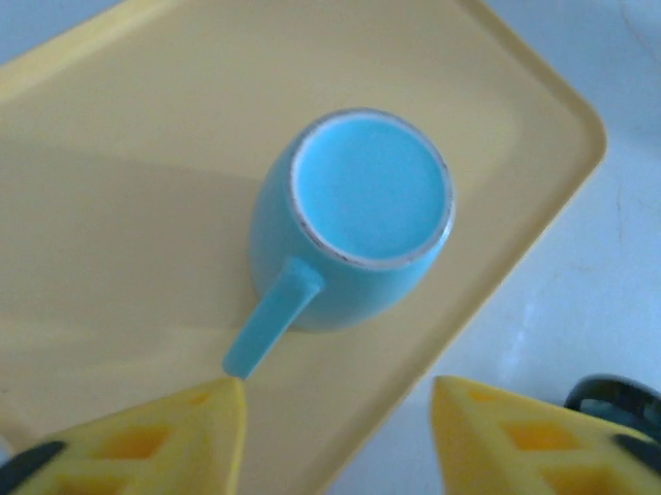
Measure the yellow tray near (134, 155) to pixel (264, 44), straight line. (in m) Round it. Format: JSON
=> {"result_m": 0.11}
Is the yellow tray near (134, 155) or the light-blue mug near (362, 222) the nearer one? Format: JSON
=> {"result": "light-blue mug"}
Need depth of pixel (460, 224) from the camera. (in m) Round it. Format: JSON
=> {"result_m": 0.25}
depth from camera for pixel (249, 39)
(in m) Round it. Format: JSON
=> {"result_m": 0.26}
Is pixel (381, 413) less than 0.31m out from the lens? Format: JSON
=> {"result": true}
For pixel (608, 169) and pixel (309, 396), how much farther from the camera is the first, in m? Round it. Format: JSON
=> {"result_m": 0.08}
How far away from the viewer does pixel (237, 253) sit, in m? Round it. Format: JSON
=> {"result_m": 0.22}
Let me know whether pixel (264, 44) is farther from the camera than 0.1m. Format: JSON
=> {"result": true}
